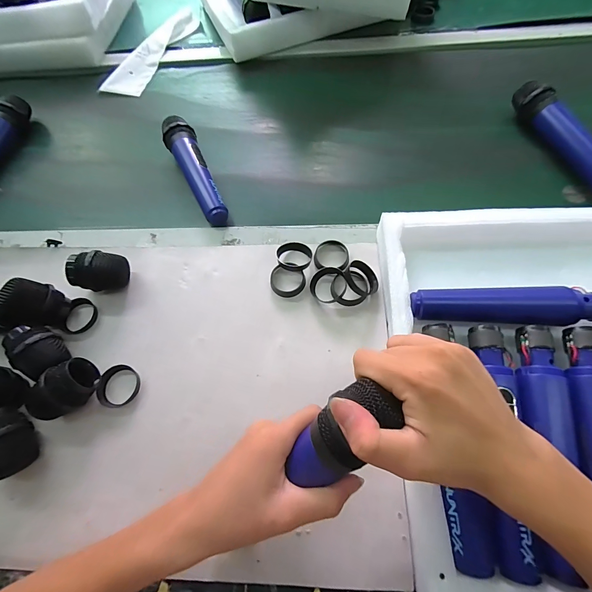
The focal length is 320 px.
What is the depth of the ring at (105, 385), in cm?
34.5
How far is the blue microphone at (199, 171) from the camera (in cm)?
45.8
